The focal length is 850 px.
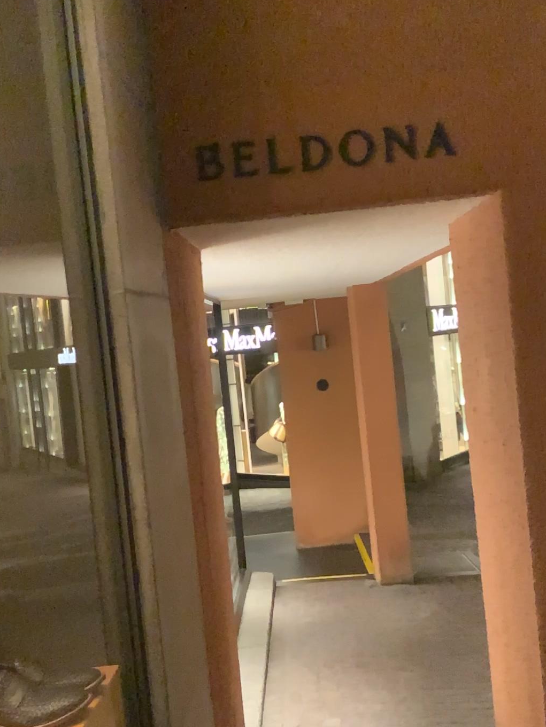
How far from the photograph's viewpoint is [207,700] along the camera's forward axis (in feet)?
8.26

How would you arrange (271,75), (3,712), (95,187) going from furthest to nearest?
(271,75) > (95,187) > (3,712)

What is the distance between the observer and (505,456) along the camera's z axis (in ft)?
7.90

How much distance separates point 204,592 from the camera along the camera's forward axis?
2.64m

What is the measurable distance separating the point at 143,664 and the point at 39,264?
900mm

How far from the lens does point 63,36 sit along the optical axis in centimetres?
179

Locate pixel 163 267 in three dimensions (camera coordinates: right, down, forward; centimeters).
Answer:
(-30, -27, 238)

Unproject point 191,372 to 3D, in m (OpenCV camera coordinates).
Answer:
(-0.23, 0.03, 2.44)

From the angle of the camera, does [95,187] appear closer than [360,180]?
Yes

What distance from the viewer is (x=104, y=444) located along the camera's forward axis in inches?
72.2

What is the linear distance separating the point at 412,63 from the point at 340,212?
44cm

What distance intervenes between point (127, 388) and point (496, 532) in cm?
125

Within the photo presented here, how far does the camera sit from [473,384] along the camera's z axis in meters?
2.81

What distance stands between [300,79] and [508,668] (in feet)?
5.79

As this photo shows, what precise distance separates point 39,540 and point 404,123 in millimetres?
1425

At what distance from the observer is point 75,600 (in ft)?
6.09

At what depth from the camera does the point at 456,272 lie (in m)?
2.88

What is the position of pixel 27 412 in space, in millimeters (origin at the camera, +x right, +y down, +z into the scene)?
(-525, 104, 1828)

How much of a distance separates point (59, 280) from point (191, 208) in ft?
2.04

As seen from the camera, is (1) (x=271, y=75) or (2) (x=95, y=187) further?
(1) (x=271, y=75)

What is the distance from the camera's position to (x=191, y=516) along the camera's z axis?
233 cm

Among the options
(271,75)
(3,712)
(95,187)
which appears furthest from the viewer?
(271,75)
